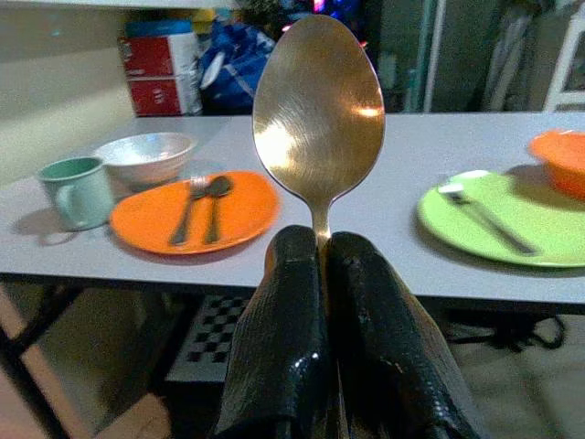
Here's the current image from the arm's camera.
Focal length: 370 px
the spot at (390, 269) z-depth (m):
0.075
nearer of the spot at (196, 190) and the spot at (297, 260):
spot at (297, 260)
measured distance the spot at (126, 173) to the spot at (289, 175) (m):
0.469
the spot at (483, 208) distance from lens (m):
0.474
